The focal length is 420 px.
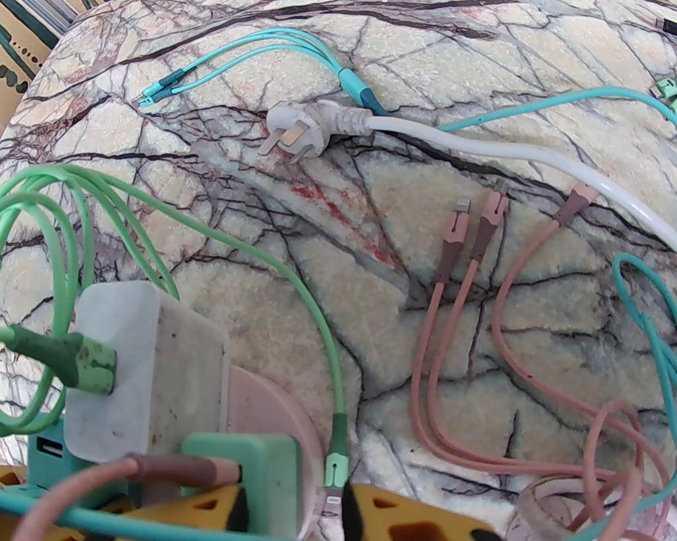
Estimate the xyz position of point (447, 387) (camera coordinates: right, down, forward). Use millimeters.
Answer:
(44, 47, 157)

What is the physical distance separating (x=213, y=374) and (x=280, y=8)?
25.9 centimetres

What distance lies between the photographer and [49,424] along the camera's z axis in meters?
0.10

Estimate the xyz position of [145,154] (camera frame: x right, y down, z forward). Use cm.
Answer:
(-12.7, -7.7, 24.6)

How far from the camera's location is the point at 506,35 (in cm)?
19.7

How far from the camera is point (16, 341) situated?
0.233 ft

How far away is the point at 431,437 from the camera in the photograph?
153mm

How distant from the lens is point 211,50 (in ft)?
0.85

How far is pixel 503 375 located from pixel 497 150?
92 millimetres

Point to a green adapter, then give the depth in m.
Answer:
(248, 475), 0.096 m

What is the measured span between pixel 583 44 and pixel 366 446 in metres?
0.25

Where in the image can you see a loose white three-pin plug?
[292,136]

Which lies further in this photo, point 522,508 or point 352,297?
point 352,297

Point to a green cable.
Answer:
(83,364)

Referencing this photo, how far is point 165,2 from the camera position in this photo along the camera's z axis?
0.31 metres

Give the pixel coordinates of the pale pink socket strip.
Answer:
(261, 401)

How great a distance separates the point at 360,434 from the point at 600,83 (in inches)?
8.58

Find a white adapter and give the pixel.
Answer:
(144, 370)

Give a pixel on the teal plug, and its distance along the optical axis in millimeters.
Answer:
(45, 456), 98 millimeters

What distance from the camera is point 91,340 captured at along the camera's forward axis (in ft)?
0.30

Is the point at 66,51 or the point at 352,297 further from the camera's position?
the point at 66,51

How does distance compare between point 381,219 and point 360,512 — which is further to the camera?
point 381,219

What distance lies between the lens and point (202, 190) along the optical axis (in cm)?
22.1
